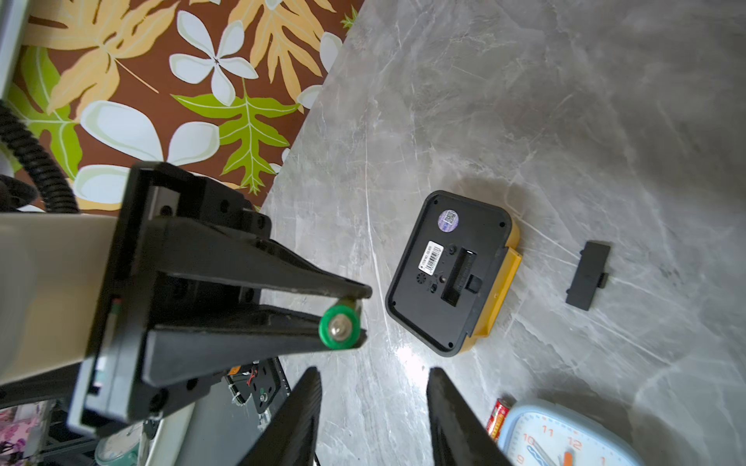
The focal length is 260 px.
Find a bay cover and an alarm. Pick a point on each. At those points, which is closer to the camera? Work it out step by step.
Bay cover: pixel (587, 276), depth ≈ 22.8 cm
Alarm: pixel (448, 270), depth ≈ 27.5 cm
Comparison: 22.8 < 27.5
Answer: bay cover
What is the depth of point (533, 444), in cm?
20.4
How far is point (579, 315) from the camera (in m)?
0.230
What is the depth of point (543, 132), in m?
0.278
